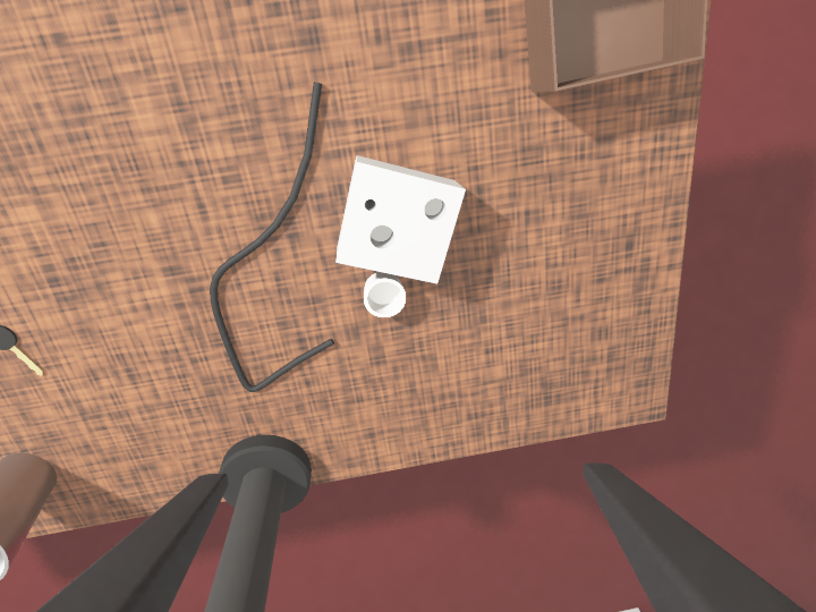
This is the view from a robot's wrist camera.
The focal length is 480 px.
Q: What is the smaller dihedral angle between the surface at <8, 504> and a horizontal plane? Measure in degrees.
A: 83 degrees
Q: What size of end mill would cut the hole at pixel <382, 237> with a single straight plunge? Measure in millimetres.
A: 18 mm
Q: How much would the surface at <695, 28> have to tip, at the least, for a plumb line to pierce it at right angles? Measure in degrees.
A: 90 degrees
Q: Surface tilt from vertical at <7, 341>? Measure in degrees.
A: 89 degrees
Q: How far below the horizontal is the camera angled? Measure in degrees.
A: 65 degrees
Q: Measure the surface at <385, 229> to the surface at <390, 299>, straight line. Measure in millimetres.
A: 73 mm
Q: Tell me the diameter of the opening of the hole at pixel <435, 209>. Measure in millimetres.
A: 17 mm
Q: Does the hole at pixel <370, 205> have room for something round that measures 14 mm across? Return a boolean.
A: False
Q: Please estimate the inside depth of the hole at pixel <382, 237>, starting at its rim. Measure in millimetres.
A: 20 mm
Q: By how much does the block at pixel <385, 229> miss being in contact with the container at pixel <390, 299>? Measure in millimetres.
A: 11 mm
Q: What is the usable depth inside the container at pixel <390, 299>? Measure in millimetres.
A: 19 mm
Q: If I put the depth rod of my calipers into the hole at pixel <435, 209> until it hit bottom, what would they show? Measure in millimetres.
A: 17 mm
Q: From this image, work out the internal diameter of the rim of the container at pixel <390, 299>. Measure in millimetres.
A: 30 mm
